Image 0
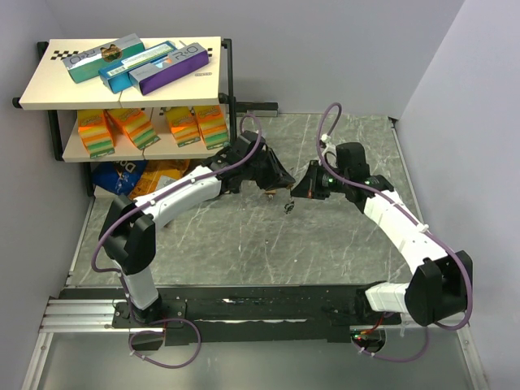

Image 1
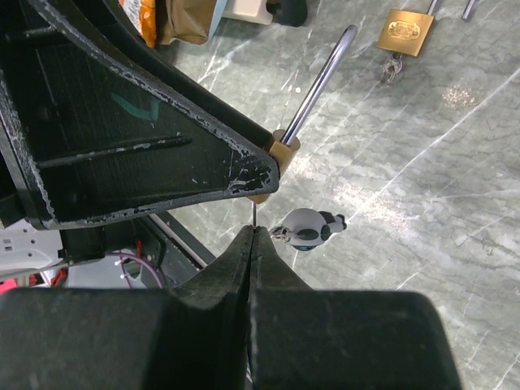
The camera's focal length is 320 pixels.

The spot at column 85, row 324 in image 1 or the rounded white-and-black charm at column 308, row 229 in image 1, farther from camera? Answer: The rounded white-and-black charm at column 308, row 229 in image 1
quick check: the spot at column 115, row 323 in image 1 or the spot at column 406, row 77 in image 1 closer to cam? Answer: The spot at column 115, row 323 in image 1
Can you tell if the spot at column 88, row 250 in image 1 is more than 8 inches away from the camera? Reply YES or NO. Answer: YES
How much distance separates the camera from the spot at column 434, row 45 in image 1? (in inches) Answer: 10.1 inches
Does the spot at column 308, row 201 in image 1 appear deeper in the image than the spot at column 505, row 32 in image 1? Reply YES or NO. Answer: YES
